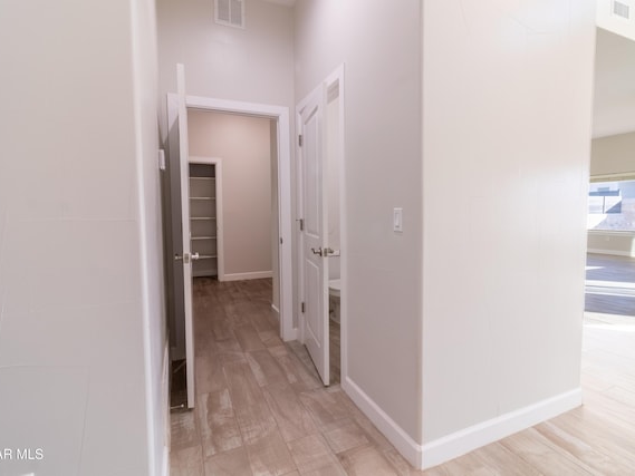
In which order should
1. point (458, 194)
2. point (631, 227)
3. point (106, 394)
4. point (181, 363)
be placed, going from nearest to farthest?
point (106, 394), point (458, 194), point (181, 363), point (631, 227)

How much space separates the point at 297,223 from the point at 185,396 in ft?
5.38

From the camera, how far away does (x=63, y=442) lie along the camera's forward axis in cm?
95

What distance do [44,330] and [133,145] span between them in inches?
23.1

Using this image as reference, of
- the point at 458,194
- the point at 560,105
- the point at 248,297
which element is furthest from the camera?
the point at 248,297

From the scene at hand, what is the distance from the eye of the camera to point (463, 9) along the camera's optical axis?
1534mm

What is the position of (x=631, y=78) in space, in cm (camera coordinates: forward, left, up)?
(439, -430, 218)

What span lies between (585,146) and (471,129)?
956mm

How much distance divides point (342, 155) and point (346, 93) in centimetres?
40

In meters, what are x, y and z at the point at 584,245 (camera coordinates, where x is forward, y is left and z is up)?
(2.02, -1.68, -0.05)

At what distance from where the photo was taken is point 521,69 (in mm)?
1713

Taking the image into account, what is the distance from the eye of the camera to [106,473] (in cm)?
99

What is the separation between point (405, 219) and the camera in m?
1.61

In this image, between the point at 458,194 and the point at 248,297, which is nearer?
the point at 458,194

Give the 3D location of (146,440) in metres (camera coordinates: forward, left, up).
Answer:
(1.03, 0.53, -0.63)

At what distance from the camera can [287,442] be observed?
1.78 metres

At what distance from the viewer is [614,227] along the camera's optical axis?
8.44 meters

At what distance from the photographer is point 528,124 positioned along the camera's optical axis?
1.75m

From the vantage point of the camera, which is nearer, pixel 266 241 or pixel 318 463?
pixel 318 463

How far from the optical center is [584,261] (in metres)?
2.01

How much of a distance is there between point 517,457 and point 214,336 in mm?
2651

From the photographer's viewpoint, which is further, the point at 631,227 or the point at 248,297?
the point at 631,227

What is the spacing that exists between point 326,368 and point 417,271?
1203 mm
